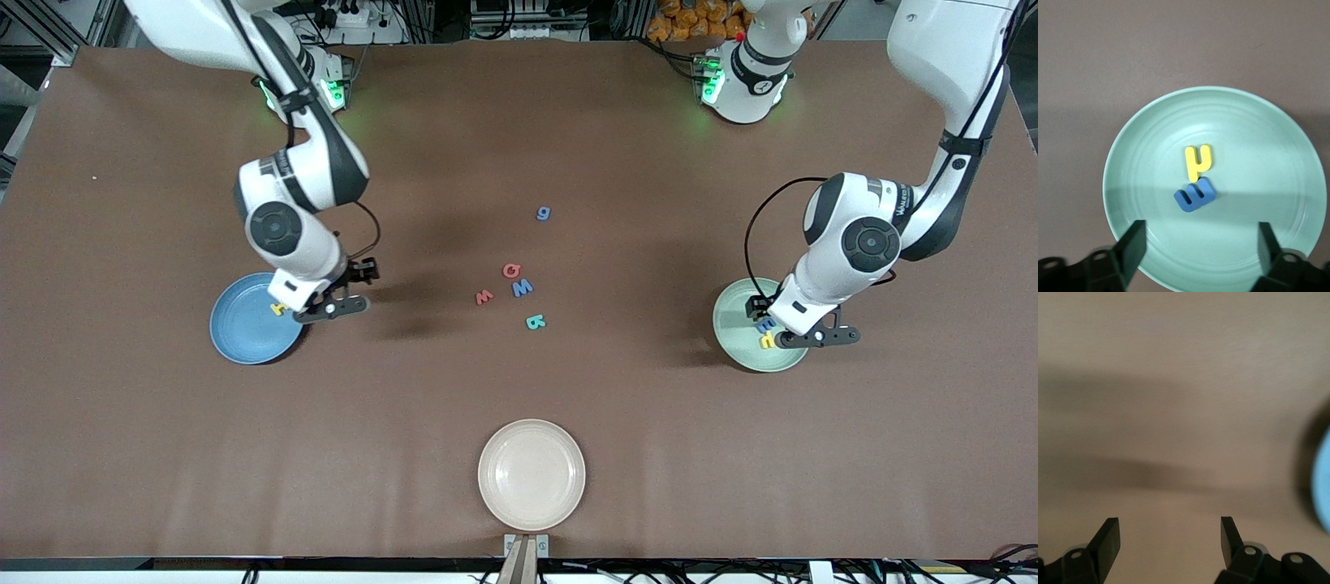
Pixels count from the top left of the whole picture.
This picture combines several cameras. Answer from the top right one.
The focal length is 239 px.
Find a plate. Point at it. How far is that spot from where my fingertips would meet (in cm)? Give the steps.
Where the fingertips would meet: at (1202, 237), depth ≈ 16.4 cm
Plate: at (1276, 164), depth ≈ 21.8 cm
Forward = object depth − fingertip depth = 21.8 − 16.4 = 5.4 cm
Right of the fingertips ≈ 6.5 cm
Down from the fingertips ≈ -4.7 cm
Distance = √(forward² + right² + down²) = √(5.4² + 6.5² + (-4.7)²) = 9.7 cm
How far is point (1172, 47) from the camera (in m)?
0.217
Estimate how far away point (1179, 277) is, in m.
0.237
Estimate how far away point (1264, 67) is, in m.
0.212
